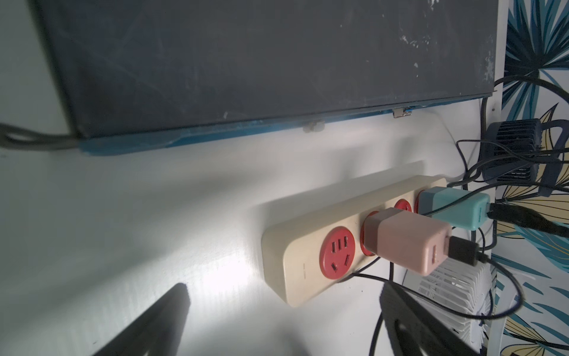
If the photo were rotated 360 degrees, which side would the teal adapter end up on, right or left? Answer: right
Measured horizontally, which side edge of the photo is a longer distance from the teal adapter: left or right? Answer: left
